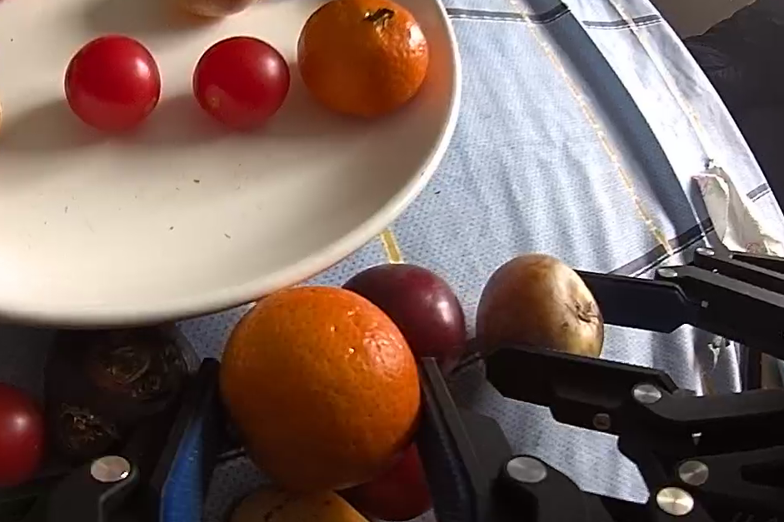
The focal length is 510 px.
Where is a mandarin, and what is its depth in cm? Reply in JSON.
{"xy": [364, 55], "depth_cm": 15.7}
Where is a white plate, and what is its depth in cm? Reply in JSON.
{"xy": [92, 246], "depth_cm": 13.7}
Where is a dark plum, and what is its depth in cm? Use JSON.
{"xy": [411, 300], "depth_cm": 13.7}
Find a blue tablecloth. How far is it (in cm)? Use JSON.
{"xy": [558, 97], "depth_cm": 25.1}
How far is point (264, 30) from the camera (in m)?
0.20
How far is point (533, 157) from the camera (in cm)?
22.3
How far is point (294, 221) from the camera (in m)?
0.15
